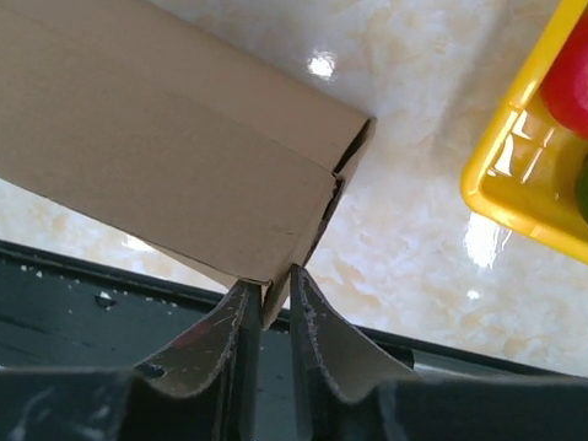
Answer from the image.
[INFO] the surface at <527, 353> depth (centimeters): 36.5
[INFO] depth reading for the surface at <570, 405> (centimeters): 3.3
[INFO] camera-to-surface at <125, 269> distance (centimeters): 41.6
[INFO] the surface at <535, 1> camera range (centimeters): 29.8
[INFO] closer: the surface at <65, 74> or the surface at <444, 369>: surface at <65, 74>
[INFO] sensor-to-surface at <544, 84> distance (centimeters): 27.1
